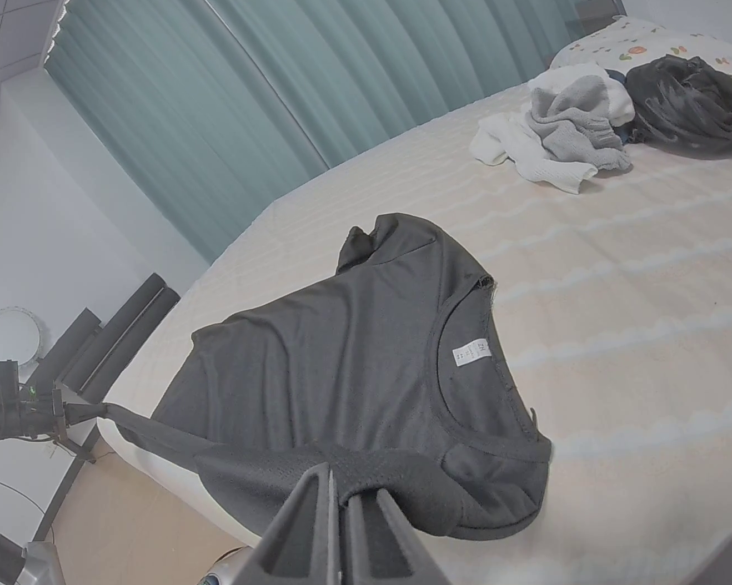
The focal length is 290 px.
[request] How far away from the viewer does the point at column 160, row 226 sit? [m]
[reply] 2.240 metres.
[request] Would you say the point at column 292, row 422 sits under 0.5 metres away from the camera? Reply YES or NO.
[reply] YES.
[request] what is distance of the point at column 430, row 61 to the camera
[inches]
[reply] It's about 50.0 inches away.
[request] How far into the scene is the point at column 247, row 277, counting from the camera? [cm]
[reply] The depth is 76.5 centimetres.
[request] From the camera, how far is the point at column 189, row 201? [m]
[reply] Roughly 2.176 metres from the viewpoint.
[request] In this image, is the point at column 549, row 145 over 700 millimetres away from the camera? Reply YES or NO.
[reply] NO.
